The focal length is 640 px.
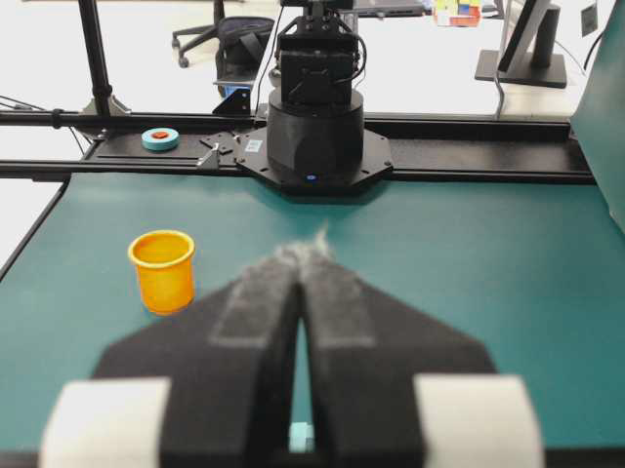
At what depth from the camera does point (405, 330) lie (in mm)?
96

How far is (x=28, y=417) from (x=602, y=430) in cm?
40.2

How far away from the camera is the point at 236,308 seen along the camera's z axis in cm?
10.9

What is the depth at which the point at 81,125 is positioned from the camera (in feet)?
3.014

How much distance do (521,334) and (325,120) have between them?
0.313 m

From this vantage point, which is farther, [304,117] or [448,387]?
[304,117]

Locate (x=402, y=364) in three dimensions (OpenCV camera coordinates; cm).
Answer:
(1.2, 1.6, 8.3)

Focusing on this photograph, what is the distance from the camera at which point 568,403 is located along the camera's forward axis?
0.469 meters

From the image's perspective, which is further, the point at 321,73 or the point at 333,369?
the point at 321,73

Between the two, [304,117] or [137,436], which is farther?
[304,117]

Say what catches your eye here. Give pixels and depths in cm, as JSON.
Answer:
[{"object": "cup", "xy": [163, 270], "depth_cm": 52.9}]

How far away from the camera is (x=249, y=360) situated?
89mm

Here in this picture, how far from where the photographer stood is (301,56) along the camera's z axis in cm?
65.4

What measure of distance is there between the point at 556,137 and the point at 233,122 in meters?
0.464

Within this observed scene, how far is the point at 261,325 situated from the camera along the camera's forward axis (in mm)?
102

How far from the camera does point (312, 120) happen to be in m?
0.699

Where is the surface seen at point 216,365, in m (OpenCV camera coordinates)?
(-0.012, 0.016, 0.084)

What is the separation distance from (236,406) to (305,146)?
0.651m
